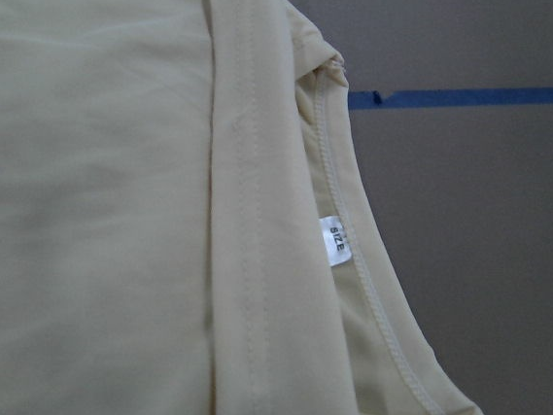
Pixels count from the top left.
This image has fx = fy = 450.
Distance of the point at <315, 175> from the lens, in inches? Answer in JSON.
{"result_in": 7.9}

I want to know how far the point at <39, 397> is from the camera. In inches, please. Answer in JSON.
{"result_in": 5.7}

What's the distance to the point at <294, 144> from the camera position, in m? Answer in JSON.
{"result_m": 0.190}

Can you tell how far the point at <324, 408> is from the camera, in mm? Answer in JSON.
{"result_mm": 156}

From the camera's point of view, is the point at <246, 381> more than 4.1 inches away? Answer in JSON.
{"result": true}

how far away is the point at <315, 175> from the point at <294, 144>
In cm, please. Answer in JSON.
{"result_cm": 1.9}

